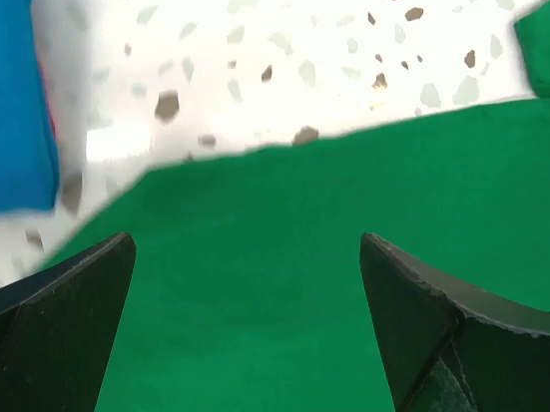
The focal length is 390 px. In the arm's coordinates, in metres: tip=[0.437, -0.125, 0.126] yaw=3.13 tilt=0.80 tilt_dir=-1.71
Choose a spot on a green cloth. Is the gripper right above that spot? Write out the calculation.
Green cloth: at (246, 316)
Going straight down, the gripper lands at: (230, 205)
Gap right in the image ≈ 0.010 m
Gap up in the image ≈ -0.075 m
Image right, in the arm's axes = (cos(yaw), sin(yaw)) = (cos(3.13), sin(3.13)) = (-1.000, 0.012)
Image up, in the arm's axes = (-sin(yaw), cos(yaw)) = (-0.012, -1.000)
Move = gap right × image right + gap up × image up = 0.010 × (-1.000, 0.012) + (-0.075) × (-0.012, -1.000) = (-0.009, 0.075) m
New position = tip + move = (0.437, -0.125) + (-0.009, 0.075) = (0.428, -0.050) m
Distance to move = √((-0.009)² + 0.075²) = 0.076 m
Lined up (within 0.02 m)? 0.076 ≥ 0.02, so no
